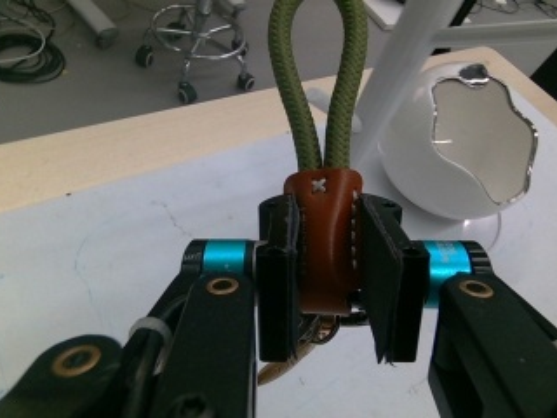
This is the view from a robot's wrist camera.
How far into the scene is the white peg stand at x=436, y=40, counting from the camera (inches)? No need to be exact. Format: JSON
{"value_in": 6}
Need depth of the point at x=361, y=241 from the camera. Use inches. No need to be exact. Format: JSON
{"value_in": 4}
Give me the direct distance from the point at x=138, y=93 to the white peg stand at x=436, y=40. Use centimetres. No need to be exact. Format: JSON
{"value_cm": 131}
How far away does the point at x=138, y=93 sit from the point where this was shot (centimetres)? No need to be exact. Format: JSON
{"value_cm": 130}
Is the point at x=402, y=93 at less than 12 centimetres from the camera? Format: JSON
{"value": false}
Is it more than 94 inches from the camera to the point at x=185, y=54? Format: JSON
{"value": false}
